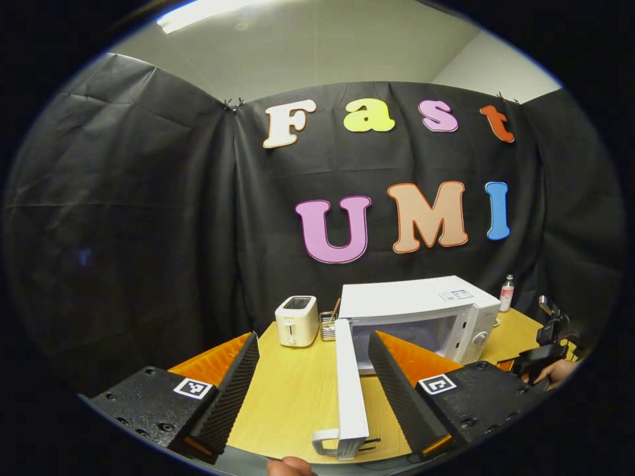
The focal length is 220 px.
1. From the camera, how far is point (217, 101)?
84.0 centimetres
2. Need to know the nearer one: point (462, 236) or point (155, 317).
Point (155, 317)
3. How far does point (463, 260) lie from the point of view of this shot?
73.0 centimetres
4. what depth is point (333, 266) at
84.5 centimetres
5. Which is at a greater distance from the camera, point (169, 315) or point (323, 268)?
Point (323, 268)
